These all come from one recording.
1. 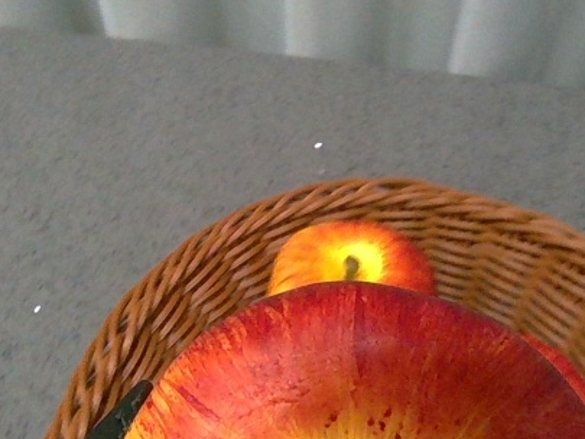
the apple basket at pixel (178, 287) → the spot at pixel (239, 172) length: 15.1 centimetres
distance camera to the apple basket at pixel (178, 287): 23.9 centimetres
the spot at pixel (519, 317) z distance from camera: 25.8 centimetres
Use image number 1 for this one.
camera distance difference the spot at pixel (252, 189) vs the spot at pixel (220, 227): 10.9 centimetres
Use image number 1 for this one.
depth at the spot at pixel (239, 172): 37.8 centimetres
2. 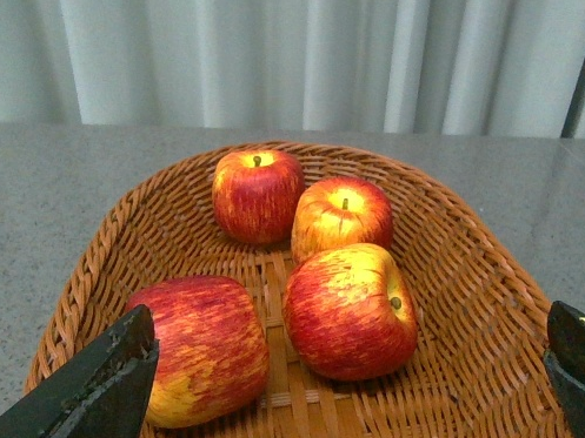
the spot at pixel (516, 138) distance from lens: 61.4 centimetres
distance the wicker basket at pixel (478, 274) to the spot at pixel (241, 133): 40.5 centimetres
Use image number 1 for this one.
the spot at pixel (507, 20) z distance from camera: 43.8 centimetres
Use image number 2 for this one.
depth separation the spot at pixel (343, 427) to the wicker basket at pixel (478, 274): 3.8 centimetres
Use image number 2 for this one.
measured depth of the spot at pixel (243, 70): 60.4 centimetres
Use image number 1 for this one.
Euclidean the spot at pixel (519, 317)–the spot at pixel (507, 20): 26.7 centimetres
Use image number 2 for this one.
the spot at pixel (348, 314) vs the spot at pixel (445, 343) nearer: the spot at pixel (348, 314)
